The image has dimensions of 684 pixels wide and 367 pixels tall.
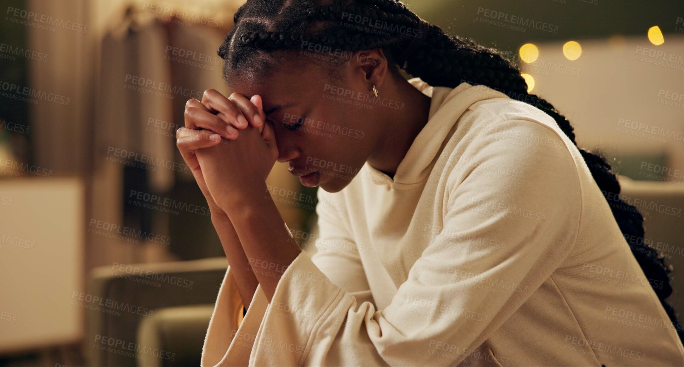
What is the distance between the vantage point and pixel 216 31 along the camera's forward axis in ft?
7.31

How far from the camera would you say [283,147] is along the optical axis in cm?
89

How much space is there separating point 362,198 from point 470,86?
360mm

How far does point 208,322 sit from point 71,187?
1.17 meters

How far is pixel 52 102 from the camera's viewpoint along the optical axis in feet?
6.61

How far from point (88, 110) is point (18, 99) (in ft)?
0.81

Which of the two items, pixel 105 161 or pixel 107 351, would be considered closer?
pixel 107 351

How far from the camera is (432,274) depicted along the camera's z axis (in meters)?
0.71

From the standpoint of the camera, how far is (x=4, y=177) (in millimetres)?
1961

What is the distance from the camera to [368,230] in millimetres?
1108

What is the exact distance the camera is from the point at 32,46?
6.38 feet

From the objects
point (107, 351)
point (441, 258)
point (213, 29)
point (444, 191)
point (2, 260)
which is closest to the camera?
point (441, 258)

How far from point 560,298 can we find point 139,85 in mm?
1839

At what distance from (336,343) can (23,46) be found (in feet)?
6.12

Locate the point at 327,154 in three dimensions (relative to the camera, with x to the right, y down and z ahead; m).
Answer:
(-0.03, -0.05, 0.89)

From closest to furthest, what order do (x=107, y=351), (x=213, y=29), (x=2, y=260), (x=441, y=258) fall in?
(x=441, y=258), (x=107, y=351), (x=2, y=260), (x=213, y=29)

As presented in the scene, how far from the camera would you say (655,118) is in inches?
69.5

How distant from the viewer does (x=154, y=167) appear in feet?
7.05

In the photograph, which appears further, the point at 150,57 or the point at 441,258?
the point at 150,57

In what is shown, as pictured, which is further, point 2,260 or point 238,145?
point 2,260

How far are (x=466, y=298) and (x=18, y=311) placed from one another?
1.91 meters

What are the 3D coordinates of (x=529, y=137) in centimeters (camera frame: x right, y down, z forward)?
(27, -7, 73)

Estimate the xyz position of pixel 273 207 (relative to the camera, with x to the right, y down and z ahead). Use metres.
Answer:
(-0.11, 0.04, 0.80)
